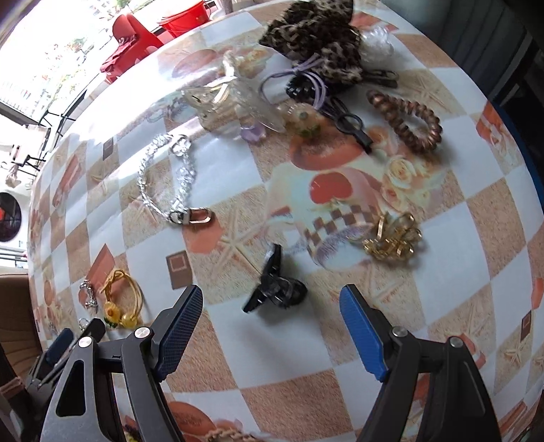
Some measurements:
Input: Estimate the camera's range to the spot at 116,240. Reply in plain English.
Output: The distance from the camera to the spot at 116,240 is 0.163 metres.
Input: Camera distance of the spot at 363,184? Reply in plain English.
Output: The z-distance from the camera to the spot at 363,184 is 0.129 metres.
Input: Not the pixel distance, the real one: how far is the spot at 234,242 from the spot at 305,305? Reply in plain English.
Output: Going straight from the spot at 234,242 to the spot at 305,305 covers 0.060 metres.
